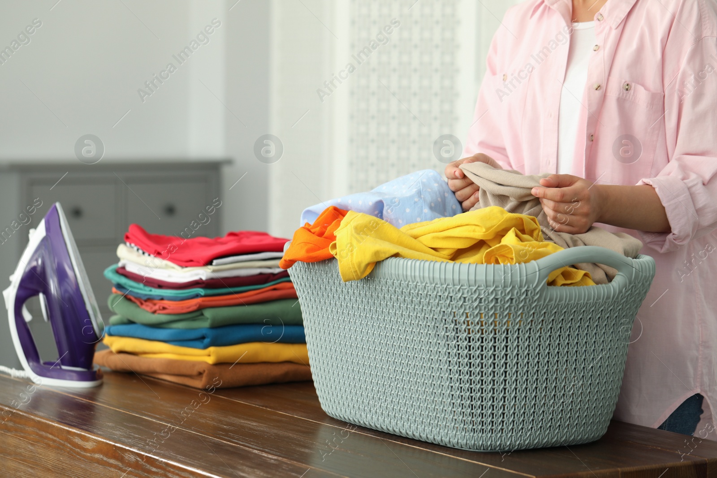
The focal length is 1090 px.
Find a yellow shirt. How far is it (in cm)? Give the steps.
Pixel: (447, 242)
Endpoints: (335, 240), (589, 274)
Span in pixels = √((589 − 335)² + (274 − 240)²) = 256 px
Physical span ≈ 36.8 cm
Depth = focal length × physical span ÷ span in pixels = 1090 × 36.8 ÷ 256 = 156.7 cm
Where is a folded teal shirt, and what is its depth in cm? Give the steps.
Pixel: (213, 334)
Endpoints: (106, 333), (305, 338)
Span in pixels = √((305 − 106)² + (338 − 333)²) = 199 px
Physical span ≈ 36.3 cm
Depth = focal length × physical span ÷ span in pixels = 1090 × 36.3 ÷ 199 = 198.8 cm
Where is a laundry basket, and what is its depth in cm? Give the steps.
Pixel: (472, 349)
Endpoints: (309, 346), (624, 349)
Span in pixels = √((624 − 309)² + (349 − 346)²) = 315 px
Physical span ≈ 44.8 cm
Depth = focal length × physical span ÷ span in pixels = 1090 × 44.8 ÷ 315 = 155.0 cm
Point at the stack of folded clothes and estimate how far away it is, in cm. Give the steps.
Pixel: (204, 310)
Endpoints: (112, 293), (303, 329)
Span in pixels = √((303 − 112)² + (329 − 293)²) = 194 px
Physical span ≈ 35.7 cm
Depth = focal length × physical span ÷ span in pixels = 1090 × 35.7 ÷ 194 = 200.6 cm
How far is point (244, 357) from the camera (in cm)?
196.4
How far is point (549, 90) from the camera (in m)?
1.992
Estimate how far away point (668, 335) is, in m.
1.876
